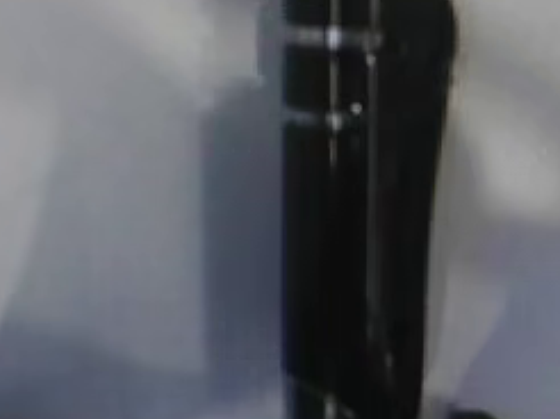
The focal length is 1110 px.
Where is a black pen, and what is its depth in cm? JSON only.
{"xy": [367, 17], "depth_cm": 10.0}
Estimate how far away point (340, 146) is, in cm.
10.3
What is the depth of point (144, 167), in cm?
11.3
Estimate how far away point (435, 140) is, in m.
0.10
